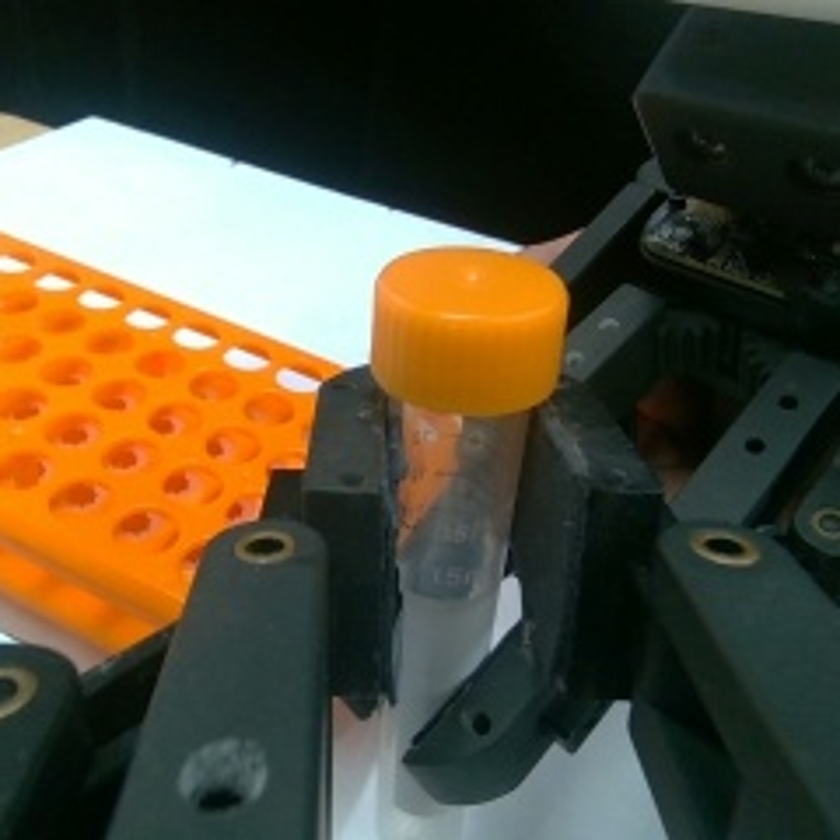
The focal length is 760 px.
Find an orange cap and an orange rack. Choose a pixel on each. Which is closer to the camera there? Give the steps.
Orange cap: pixel (470, 302), depth ≈ 8.1 cm
Orange rack: pixel (57, 456), depth ≈ 22.9 cm
Compare the depths: 8.1 < 22.9
Closer to the camera: orange cap
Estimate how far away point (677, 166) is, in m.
0.142
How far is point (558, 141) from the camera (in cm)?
100.8
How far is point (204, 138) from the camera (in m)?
1.281
